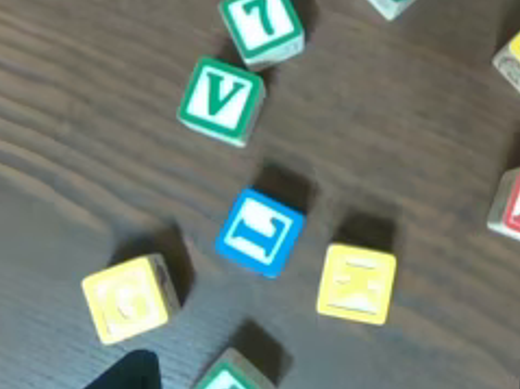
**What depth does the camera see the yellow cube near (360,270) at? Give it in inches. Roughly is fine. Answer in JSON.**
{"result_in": 12}

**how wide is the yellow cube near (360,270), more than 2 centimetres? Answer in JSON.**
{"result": true}

